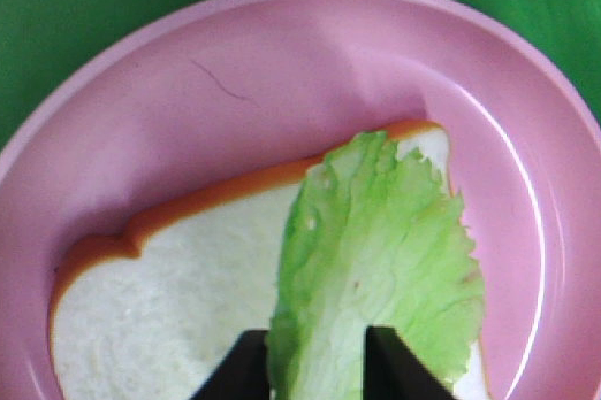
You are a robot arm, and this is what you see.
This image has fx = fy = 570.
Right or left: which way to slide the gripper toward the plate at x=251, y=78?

left

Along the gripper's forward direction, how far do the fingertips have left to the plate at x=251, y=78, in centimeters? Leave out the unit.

6.6

